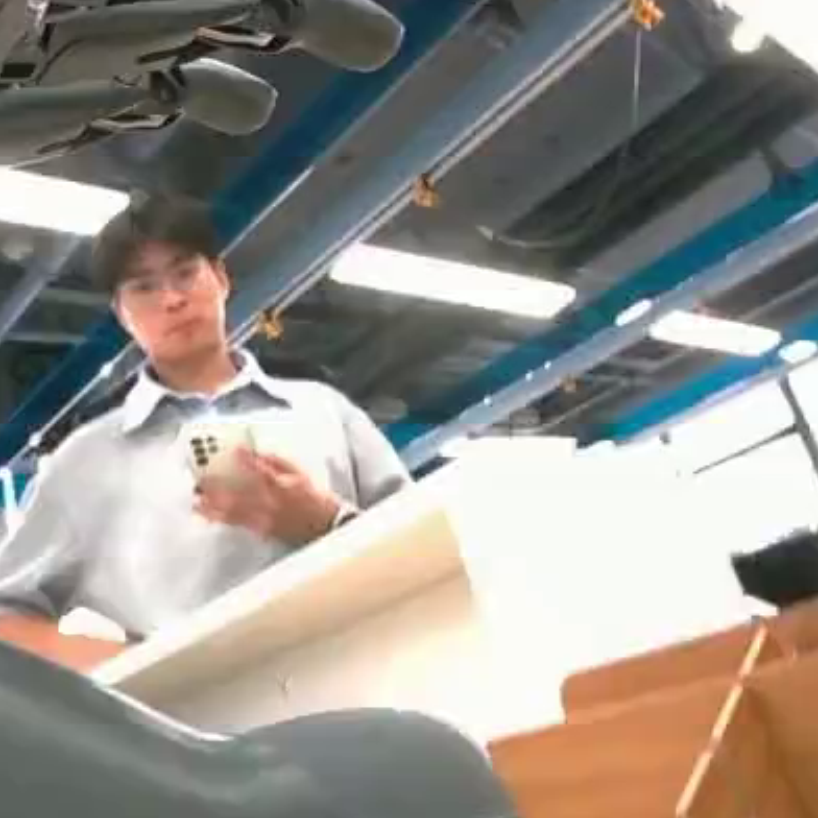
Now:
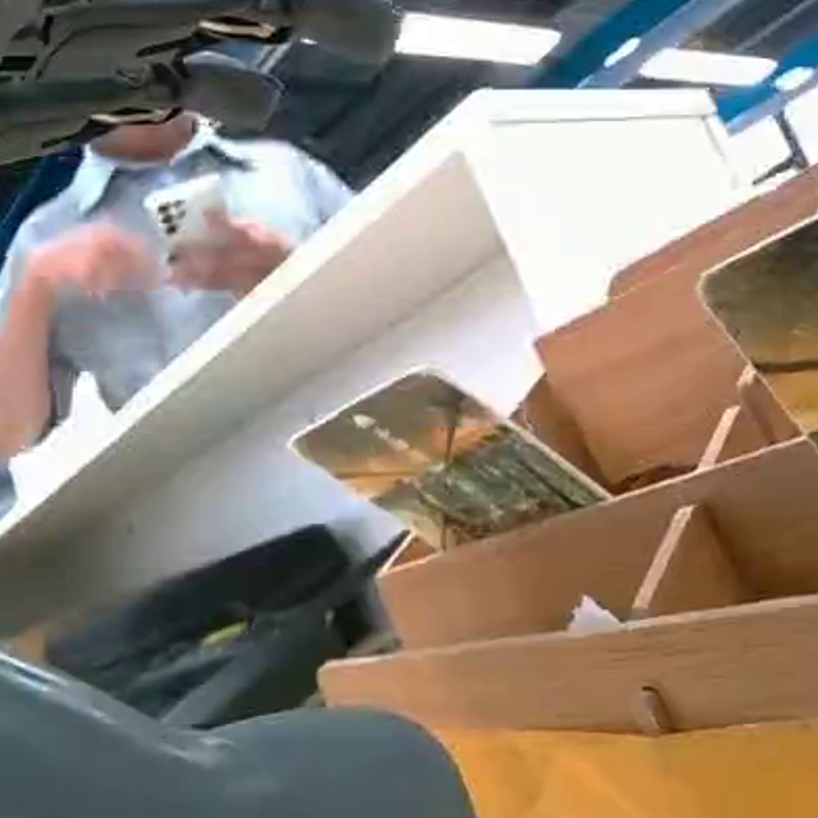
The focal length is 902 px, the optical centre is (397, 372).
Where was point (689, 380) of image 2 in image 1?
out of view
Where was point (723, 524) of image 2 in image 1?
out of view
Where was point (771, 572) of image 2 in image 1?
out of view
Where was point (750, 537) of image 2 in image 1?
out of view
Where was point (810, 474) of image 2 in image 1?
out of view
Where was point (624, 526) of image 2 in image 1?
out of view
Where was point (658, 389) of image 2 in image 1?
out of view
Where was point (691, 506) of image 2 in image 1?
out of view
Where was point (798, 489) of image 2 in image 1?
out of view
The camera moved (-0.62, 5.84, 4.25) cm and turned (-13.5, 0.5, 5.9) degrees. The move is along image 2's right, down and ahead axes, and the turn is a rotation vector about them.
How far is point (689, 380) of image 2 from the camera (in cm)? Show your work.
Same point in image 1: out of view, so can't triangulate
Depth by eye ≈ 24.8 cm
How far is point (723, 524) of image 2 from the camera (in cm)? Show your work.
Same point in image 1: out of view, so can't triangulate
Depth by eye ≈ 14.4 cm
